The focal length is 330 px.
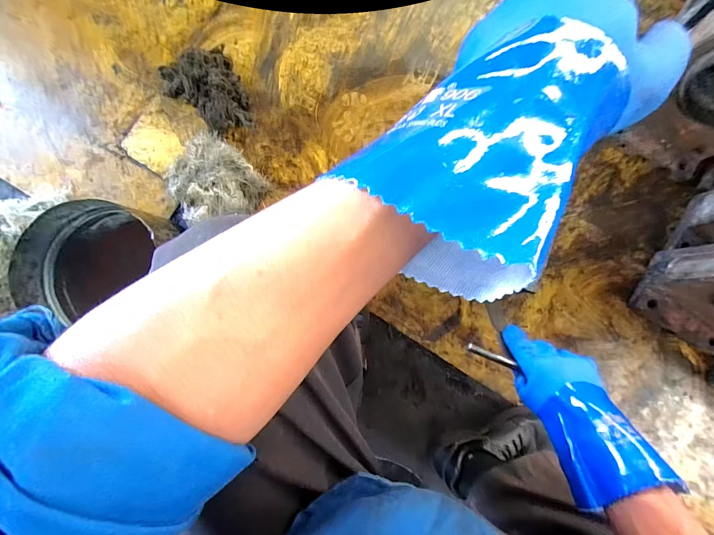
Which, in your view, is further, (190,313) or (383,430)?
(383,430)

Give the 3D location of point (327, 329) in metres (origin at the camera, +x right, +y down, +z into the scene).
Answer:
(-0.014, 0.029, 0.154)

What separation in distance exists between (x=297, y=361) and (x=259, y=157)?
63.1 centimetres

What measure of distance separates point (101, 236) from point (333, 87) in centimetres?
56.4

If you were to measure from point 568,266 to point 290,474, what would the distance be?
68.8 cm

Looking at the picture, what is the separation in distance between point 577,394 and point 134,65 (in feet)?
3.256

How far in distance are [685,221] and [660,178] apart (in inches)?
4.06

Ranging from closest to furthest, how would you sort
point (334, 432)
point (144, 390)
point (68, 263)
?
point (144, 390), point (334, 432), point (68, 263)

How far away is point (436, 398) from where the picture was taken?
2.235 feet

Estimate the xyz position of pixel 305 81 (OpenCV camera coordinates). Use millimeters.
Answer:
(-111, -402, 705)

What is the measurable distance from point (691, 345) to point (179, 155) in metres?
1.134

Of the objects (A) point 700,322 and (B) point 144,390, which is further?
(A) point 700,322

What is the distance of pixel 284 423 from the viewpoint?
22.8cm

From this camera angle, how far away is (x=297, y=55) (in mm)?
709

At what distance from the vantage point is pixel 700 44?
50.7 cm

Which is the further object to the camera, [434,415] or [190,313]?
[434,415]

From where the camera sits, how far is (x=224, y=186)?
2.037ft

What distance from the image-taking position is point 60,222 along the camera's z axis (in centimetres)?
56.0

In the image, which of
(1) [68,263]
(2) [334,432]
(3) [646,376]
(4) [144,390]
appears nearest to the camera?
(4) [144,390]

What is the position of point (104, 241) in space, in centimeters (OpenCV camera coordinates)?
(-50.5, -5.2, 65.2)

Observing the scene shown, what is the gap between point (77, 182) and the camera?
68.1 cm

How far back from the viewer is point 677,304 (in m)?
0.666

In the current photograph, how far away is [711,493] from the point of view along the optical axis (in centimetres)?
68.3
